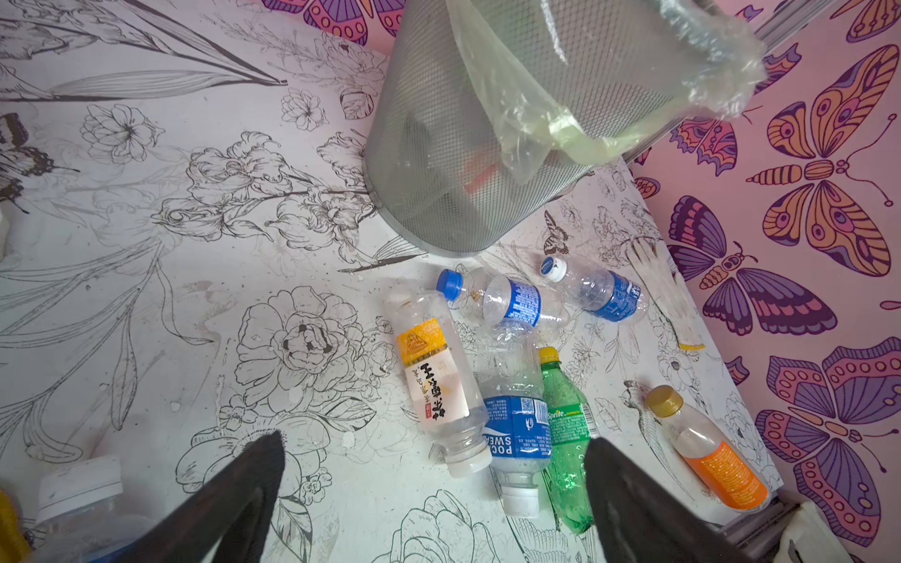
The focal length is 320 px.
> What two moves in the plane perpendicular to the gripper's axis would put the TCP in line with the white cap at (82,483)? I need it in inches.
Left 7.2 inches, down 3.0 inches
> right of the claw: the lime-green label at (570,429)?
Yes
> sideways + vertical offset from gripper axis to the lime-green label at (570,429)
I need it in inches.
Right 5.3 inches, down 7.0 inches
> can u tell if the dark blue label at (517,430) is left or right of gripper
Right
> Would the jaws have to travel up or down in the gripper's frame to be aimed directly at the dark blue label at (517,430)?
Down
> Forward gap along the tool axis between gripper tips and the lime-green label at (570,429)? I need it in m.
Approximately 0.151 metres
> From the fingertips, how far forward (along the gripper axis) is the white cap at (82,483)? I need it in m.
Approximately 0.038 metres
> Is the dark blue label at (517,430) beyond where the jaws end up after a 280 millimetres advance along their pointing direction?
No
